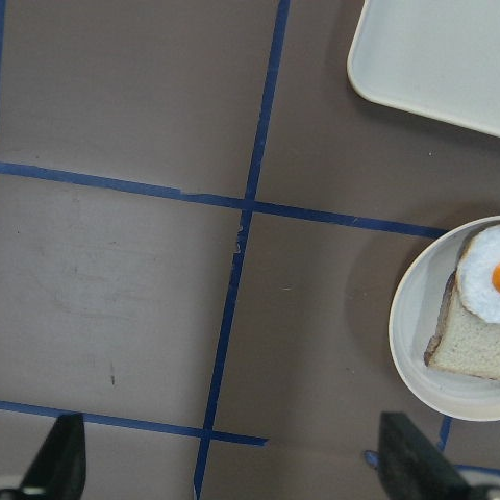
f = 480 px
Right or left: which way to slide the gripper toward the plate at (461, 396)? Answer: The plate at (461, 396) is positioned to the gripper's right.
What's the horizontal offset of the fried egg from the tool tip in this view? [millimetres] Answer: The horizontal offset in the image from the tool tip to the fried egg is 255 mm to the right.
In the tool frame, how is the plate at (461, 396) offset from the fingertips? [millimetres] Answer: In gripper coordinates, the offset from the fingertips to the plate at (461, 396) is 256 mm to the right, 118 mm down and 304 mm forward.
